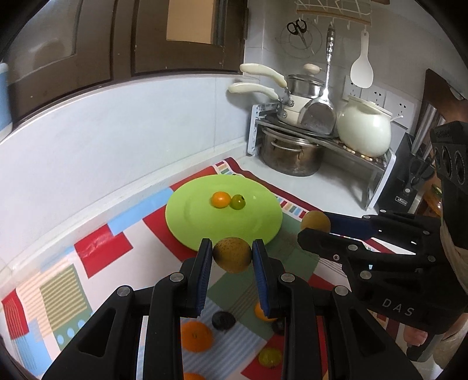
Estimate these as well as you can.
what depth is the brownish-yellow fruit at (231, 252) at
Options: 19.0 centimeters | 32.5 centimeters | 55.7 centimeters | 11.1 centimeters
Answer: 11.1 centimeters
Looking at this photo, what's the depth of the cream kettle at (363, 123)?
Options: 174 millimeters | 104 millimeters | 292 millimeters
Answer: 292 millimeters
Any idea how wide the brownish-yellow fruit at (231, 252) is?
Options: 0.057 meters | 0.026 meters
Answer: 0.026 meters
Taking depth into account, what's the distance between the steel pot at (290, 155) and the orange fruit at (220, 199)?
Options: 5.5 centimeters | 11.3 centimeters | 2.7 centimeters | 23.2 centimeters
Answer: 23.2 centimeters
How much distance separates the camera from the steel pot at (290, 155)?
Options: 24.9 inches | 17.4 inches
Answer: 17.4 inches
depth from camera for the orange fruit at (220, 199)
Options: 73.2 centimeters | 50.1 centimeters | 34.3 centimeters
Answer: 34.3 centimeters
